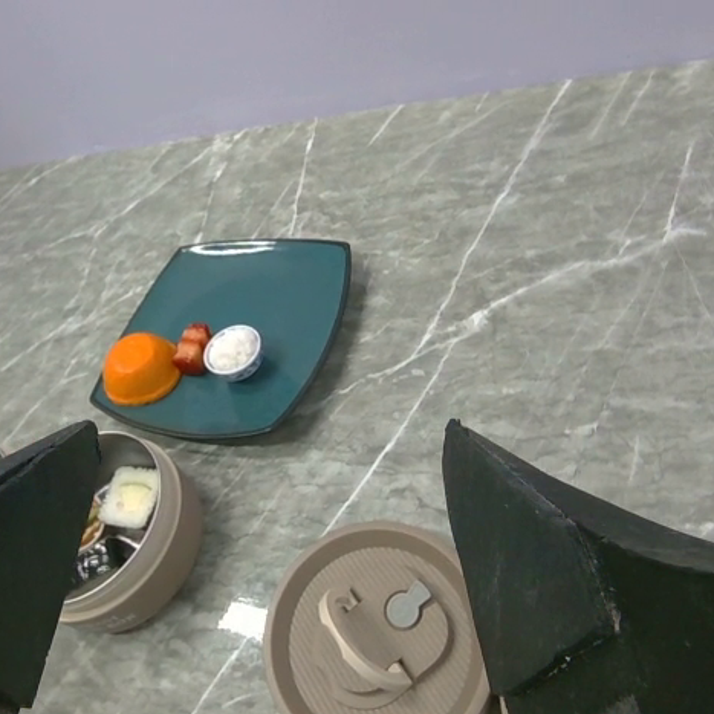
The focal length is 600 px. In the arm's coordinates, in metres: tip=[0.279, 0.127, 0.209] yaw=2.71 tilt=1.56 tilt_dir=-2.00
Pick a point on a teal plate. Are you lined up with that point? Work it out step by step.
Teal plate: pixel (282, 286)
Spot straight below the gripper: (425, 634)
Gap right in the image ≈ -0.076 m
Gap up in the image ≈ 0.263 m
Image right, in the arm's axes = (cos(yaw), sin(yaw)) = (cos(2.71), sin(2.71)) = (-0.908, 0.418)
Image up, in the arm's axes = (-sin(yaw), cos(yaw)) = (-0.418, -0.908)
Move = gap right × image right + gap up × image up = -0.076 × (-0.908, 0.418) + 0.263 × (-0.418, -0.908) = (-0.041, -0.271) m
New position = tip + move = (0.279, 0.127) + (-0.041, -0.271) = (0.238, -0.144) m
Distance to move = √((-0.041)² + (-0.271)²) = 0.274 m
Lined up (within 0.02 m)? 0.274 ≥ 0.02, so no
